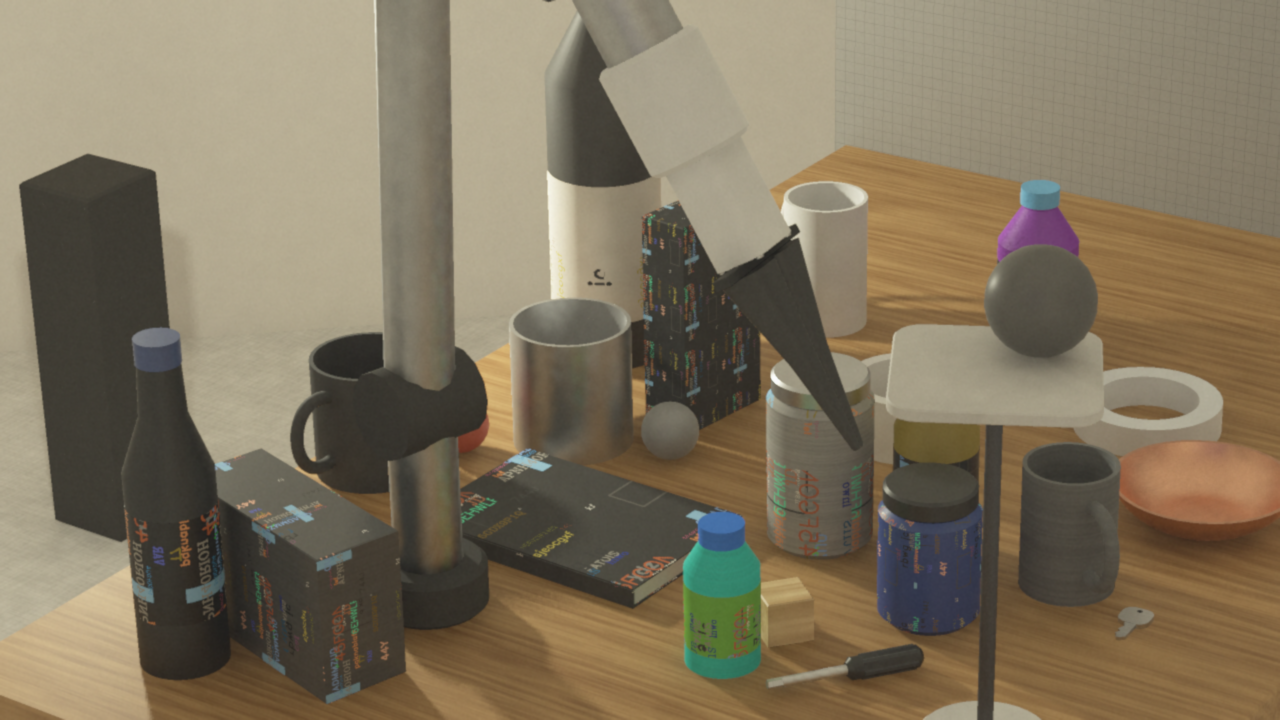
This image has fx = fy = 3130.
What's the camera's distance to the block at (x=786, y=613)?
2.1 m

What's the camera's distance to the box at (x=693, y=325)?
2.3 m

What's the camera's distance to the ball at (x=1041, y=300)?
1.8 m

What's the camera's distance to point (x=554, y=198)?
2.4 m

